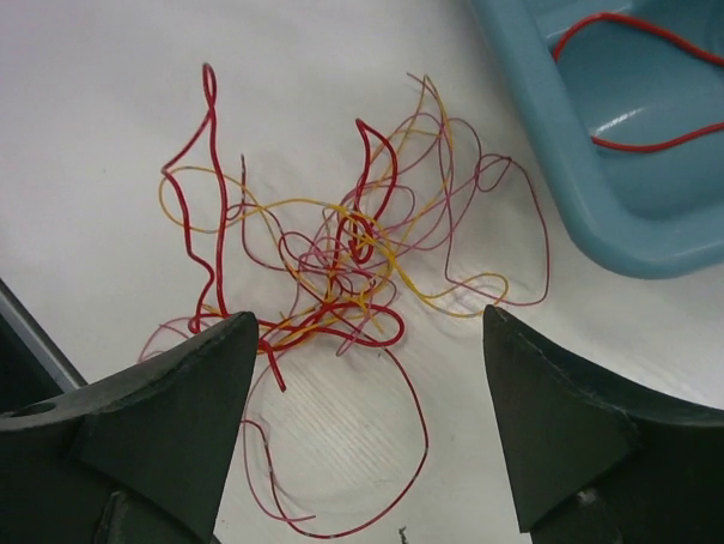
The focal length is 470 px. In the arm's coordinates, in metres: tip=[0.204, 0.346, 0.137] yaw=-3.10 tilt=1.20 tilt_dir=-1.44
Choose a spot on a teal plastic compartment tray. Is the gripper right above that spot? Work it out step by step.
Teal plastic compartment tray: at (610, 65)
Spot straight below the gripper: (425, 359)
Error right in the picture ≈ 0.109 m
Error up in the picture ≈ 0.146 m
Picture right, in the arm's axes = (cos(yaw), sin(yaw)) = (cos(-3.10), sin(-3.10)) = (-0.999, -0.042)
Picture up, in the arm's axes = (-sin(yaw), cos(yaw)) = (0.042, -0.999)
Move = error right · picture right + error up · picture up = 0.109 · (-0.999, -0.042) + 0.146 · (0.042, -0.999) = (-0.103, -0.150) m
Goal = tip + move = (0.204, 0.346) + (-0.103, -0.150) = (0.101, 0.196) m
Distance to move = √((-0.103)² + (-0.150)²) = 0.182 m
Lined up (within 0.02 m)? 0.182 ≥ 0.02, so no
